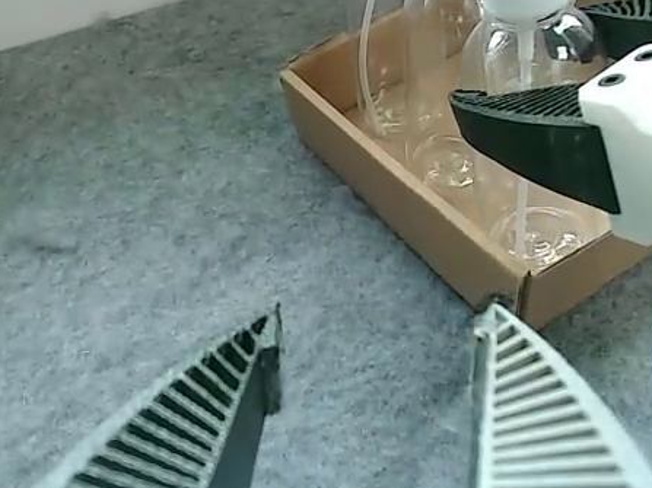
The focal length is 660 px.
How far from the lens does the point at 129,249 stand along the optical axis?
0.965 ft

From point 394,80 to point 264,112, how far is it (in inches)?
2.71

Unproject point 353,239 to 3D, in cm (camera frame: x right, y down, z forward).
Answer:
(1.2, -0.2, 28.1)

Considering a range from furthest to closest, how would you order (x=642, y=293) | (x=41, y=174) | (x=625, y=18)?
(x=41, y=174) > (x=642, y=293) > (x=625, y=18)

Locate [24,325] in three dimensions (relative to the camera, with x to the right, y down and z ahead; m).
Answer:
(-0.128, 0.035, 0.275)

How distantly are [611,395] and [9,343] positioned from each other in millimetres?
231

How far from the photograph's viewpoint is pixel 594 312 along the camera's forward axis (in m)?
0.246

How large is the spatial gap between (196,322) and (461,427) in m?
0.110

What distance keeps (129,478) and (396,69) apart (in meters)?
0.276

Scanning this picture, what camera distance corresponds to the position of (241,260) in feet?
0.926

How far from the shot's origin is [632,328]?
0.240m

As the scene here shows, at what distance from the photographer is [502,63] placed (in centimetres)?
19.7

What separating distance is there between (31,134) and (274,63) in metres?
0.141

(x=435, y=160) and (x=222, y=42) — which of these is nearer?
(x=435, y=160)

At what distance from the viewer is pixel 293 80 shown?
29.4cm

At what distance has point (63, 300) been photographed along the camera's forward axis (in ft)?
0.922

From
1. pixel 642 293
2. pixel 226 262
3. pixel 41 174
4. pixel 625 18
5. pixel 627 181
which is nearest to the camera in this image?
pixel 627 181

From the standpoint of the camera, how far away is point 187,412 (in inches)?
4.02

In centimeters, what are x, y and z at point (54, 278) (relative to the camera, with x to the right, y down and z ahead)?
(-12.1, 1.6, 28.9)

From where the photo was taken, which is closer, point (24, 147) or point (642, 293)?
point (642, 293)

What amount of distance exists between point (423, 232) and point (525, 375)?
14.5cm

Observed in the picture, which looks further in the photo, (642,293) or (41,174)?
(41,174)

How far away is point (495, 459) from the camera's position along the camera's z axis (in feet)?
0.298
